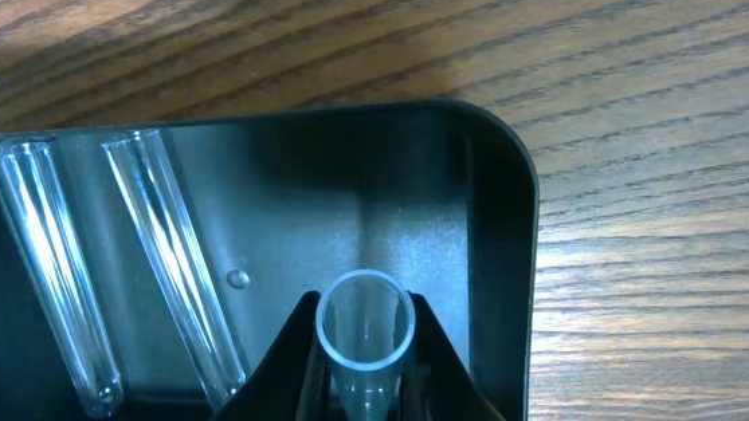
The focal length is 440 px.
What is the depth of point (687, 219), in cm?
13.4
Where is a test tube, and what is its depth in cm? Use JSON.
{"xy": [19, 161], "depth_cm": 14.8}
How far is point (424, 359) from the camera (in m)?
0.07
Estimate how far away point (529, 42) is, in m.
0.12
